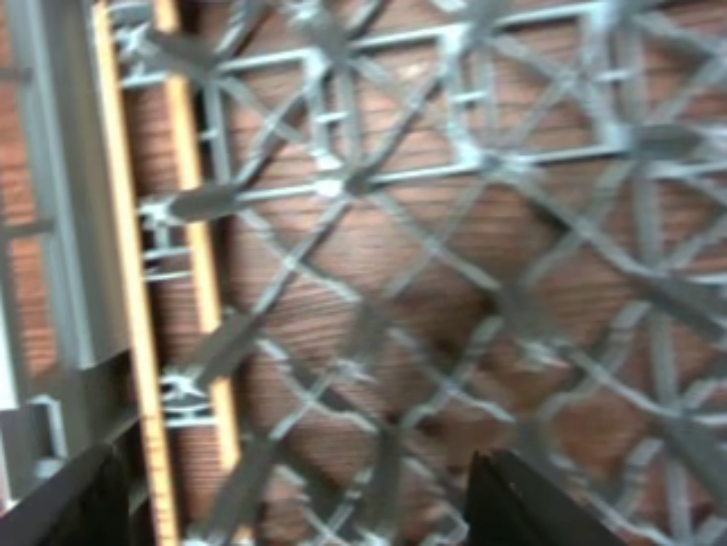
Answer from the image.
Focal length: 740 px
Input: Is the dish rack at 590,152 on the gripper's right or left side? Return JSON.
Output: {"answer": "right"}
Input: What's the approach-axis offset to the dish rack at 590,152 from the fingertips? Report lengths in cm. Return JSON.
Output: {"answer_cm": 18.5}
